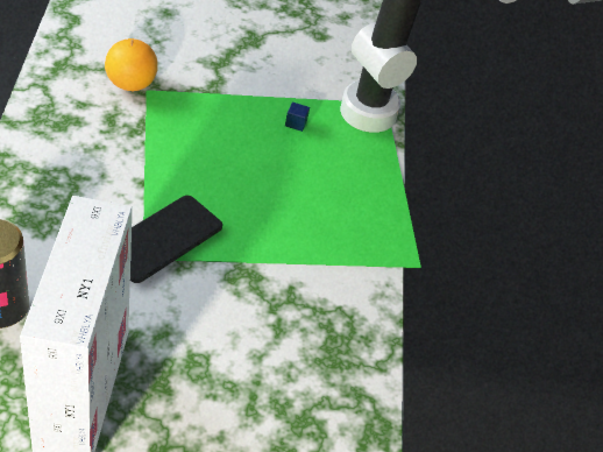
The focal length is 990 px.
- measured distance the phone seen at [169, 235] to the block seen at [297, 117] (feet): 1
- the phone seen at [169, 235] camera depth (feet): 4
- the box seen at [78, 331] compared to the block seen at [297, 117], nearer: box
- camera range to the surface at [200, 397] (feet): 4
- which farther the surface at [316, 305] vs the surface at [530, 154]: surface at [530, 154]
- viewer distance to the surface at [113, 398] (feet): 4
